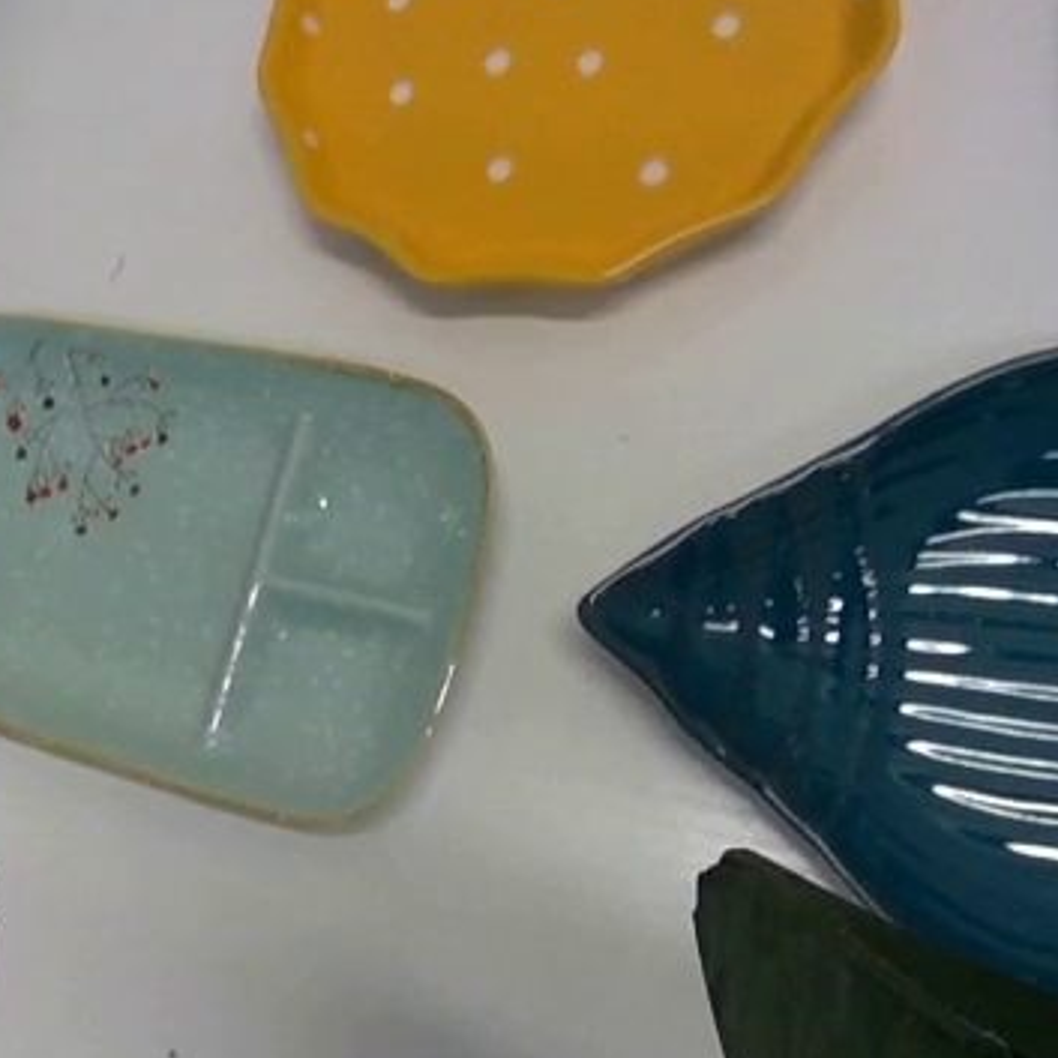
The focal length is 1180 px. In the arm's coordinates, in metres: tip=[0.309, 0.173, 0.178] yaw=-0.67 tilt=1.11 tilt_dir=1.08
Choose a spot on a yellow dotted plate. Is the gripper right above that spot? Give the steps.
Yellow dotted plate: at (582, 106)
Where the gripper would land: (576, 924)
Gap right in the image ≈ 0.017 m
Gap up in the image ≈ 0.244 m
Image right, in the arm's axes = (cos(yaw), sin(yaw)) = (cos(-0.67), sin(-0.67)) = (0.784, -0.621)
Image up, in the arm's axes = (-sin(yaw), cos(yaw)) = (0.621, 0.784)
Move = gap right * image right + gap up * image up = 0.017 * (0.784, -0.621) + 0.244 * (0.621, 0.784) = (0.165, 0.181) m
Goal = tip + move = (0.309, 0.173) + (0.165, 0.181) = (0.474, 0.354) m
Distance to move = sqrt(0.165^2 + 0.181^2) = 0.245 m
Lined up (within 0.02 m)? 0.245 >= 0.02, so no
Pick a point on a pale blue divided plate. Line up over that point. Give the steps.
Pale blue divided plate: at (169, 600)
Where the gripper would land: (576, 924)
Gap right in the image ≈ -0.121 m
Gap up in the image ≈ 0.102 m
Image right, in the arm's axes = (cos(yaw), sin(yaw)) = (cos(-0.67), sin(-0.67)) = (0.784, -0.621)
Image up, in the arm's axes = (-sin(yaw), cos(yaw)) = (0.621, 0.784)
Move = gap right * image right + gap up * image up = -0.121 * (0.784, -0.621) + 0.102 * (0.621, 0.784) = (-0.032, 0.155) m
Goal = tip + move = (0.309, 0.173) + (-0.032, 0.155) = (0.277, 0.328) m
Distance to move = sqrt((-0.032)^2 + 0.155^2) = 0.158 m
Lined up before moving (within 0.02 m)? 0.158 >= 0.02, so no
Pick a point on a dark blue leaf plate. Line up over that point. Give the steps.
Dark blue leaf plate: at (1017, 678)
Where the gripper would land: (576, 924)
Gap right in the image ≈ 0.114 m
Gap up in the image ≈ 0.056 m
Image right, in the arm's axes = (cos(yaw), sin(yaw)) = (cos(-0.67), sin(-0.67)) = (0.784, -0.621)
Image up, in the arm's axes = (-sin(yaw), cos(yaw)) = (0.621, 0.784)
Move = gap right * image right + gap up * image up = 0.114 * (0.784, -0.621) + 0.056 * (0.621, 0.784) = (0.124, -0.027) m
Goal = tip + move = (0.309, 0.173) + (0.124, -0.027) = (0.433, 0.146) m
Distance to move = sqrt(0.124^2 + (-0.027)^2) = 0.127 m
Lined up before moving (within 0.02 m)? 0.127 >= 0.02, so no
